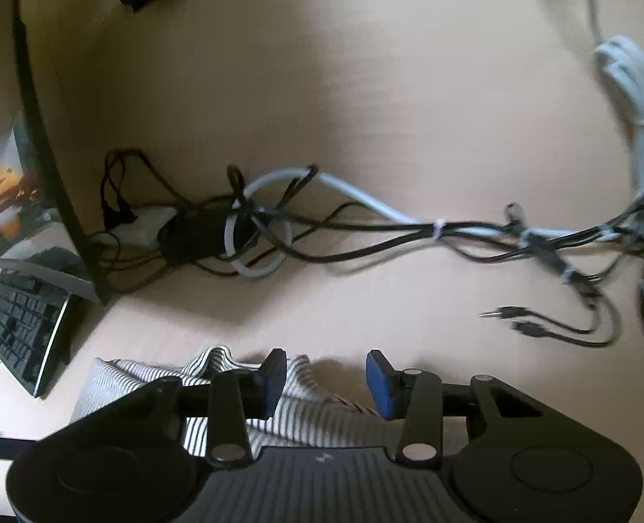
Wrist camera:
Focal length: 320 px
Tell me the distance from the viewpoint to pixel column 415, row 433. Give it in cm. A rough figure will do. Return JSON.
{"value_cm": 6}

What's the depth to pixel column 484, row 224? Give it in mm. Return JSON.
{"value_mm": 244}

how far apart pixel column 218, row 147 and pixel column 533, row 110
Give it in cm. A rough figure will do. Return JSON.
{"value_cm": 29}

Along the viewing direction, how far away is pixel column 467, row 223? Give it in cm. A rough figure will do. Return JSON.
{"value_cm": 25}

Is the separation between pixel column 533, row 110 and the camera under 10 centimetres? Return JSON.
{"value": false}

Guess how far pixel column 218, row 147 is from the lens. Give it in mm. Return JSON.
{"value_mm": 312}

